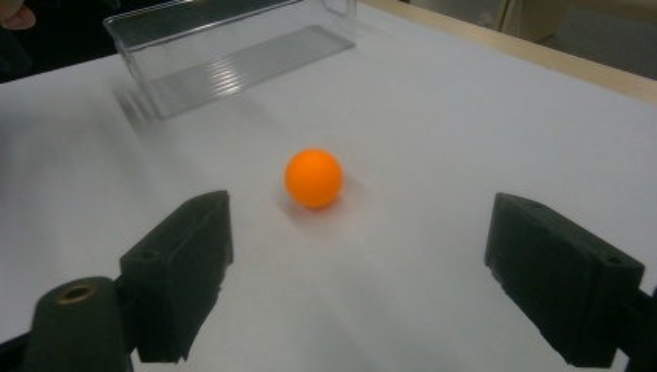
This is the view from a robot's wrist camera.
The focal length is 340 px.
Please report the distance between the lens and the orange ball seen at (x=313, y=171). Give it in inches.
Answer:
It's roughly 8.6 inches from the lens.
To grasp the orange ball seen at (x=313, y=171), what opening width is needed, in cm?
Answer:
I'd say 3.7 centimetres.
